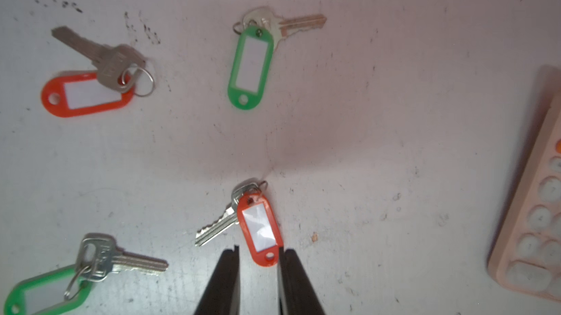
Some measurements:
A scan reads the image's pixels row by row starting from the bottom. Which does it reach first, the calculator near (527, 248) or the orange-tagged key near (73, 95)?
The calculator
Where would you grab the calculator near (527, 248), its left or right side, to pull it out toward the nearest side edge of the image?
Right
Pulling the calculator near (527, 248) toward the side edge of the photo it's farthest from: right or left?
Left
